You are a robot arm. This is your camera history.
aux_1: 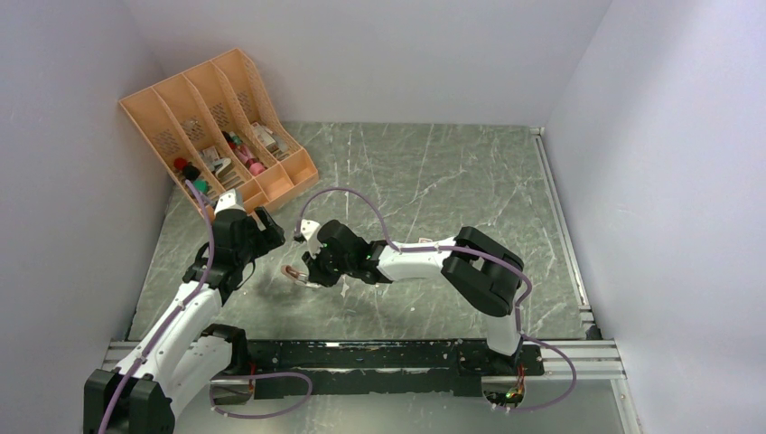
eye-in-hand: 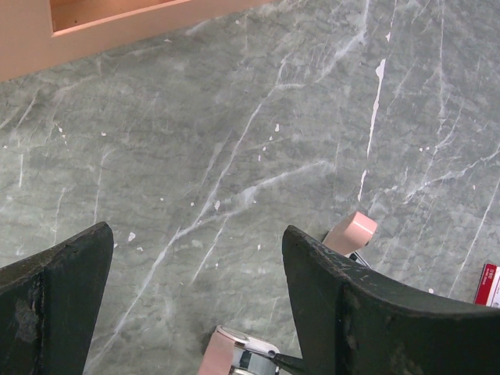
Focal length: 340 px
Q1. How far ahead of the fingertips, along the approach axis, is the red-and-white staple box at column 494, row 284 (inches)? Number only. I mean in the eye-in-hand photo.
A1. 2.8

